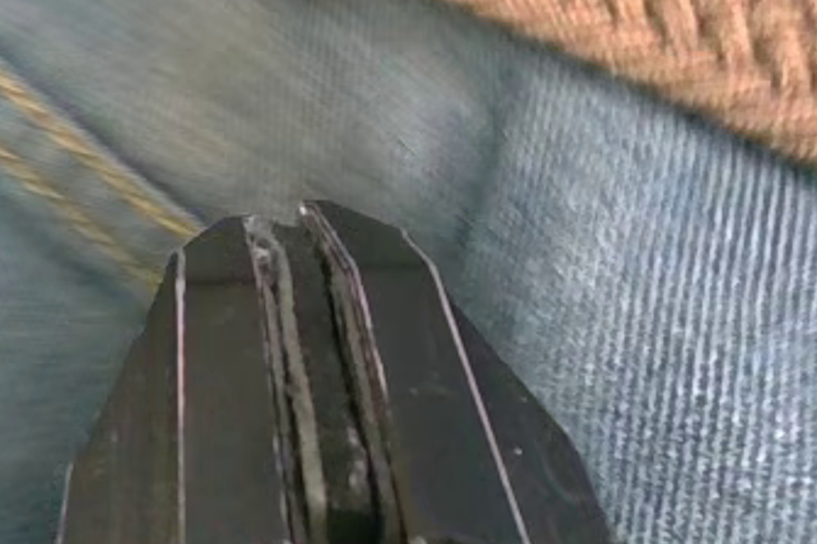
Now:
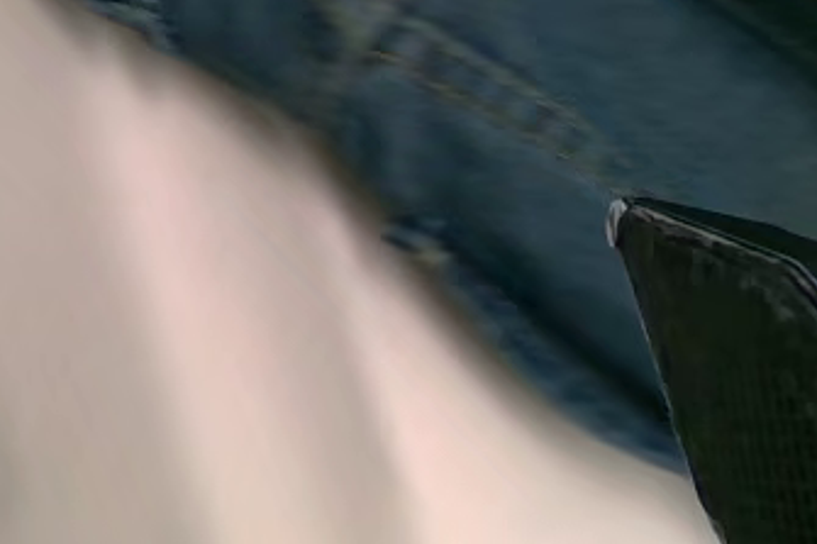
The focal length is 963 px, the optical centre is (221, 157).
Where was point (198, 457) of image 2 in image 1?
out of view
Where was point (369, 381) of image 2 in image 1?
out of view
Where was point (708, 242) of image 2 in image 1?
on the gripper
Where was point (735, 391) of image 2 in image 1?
on the gripper
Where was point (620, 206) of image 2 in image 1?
on the gripper
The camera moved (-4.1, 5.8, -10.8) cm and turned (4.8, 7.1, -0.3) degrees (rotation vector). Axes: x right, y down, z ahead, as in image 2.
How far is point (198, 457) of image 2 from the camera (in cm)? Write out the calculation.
Match in image 1: out of view, so can't triangulate
Estimated depth ≈ 20.3 cm
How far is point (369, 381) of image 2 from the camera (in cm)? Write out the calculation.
Match in image 1: out of view, so can't triangulate
Estimated depth ≈ 20.1 cm
